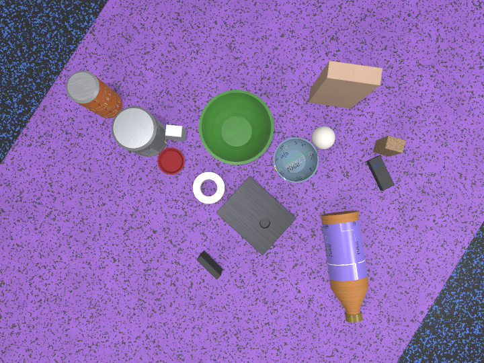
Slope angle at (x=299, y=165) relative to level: 0°
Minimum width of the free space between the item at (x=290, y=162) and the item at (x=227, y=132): 2cm
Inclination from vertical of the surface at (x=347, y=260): 80°
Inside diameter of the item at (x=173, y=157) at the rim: 5cm
